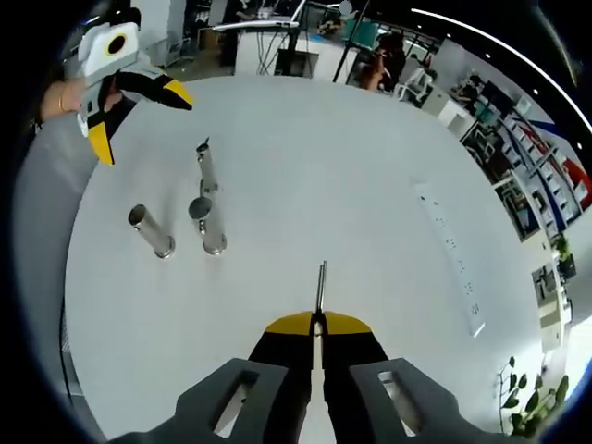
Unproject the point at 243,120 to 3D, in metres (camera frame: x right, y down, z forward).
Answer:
(-0.113, -0.186, 0.297)

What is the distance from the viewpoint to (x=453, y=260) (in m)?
0.257

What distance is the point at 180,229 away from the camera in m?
0.181

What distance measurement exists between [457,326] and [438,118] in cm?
327.7

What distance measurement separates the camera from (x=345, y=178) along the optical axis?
27.7cm

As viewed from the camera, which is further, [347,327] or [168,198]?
[168,198]

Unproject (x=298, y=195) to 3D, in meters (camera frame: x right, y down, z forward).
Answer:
(-0.012, -0.038, 0.241)

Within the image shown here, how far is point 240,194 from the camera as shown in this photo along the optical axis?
0.725 feet

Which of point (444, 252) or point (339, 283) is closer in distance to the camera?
point (339, 283)

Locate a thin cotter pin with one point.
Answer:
[320,281]

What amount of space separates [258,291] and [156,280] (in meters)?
0.108

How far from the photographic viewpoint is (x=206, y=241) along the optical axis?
0.163 m

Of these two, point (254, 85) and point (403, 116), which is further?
point (403, 116)

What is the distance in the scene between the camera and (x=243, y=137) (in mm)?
274

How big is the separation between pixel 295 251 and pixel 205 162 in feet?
0.424

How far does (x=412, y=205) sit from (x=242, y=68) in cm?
203.6

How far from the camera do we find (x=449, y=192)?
0.353m

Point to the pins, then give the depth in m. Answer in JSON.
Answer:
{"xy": [208, 225], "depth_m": 0.135}

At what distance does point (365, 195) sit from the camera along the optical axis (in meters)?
0.270
